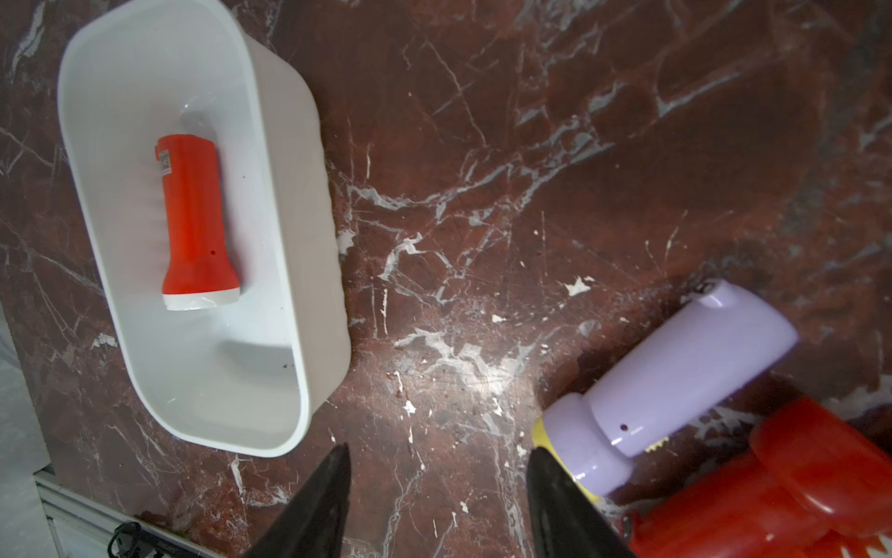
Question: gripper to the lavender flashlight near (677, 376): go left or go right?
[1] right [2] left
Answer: 1

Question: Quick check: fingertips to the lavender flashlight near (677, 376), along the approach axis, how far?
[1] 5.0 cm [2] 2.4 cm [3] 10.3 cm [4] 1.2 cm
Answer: 1

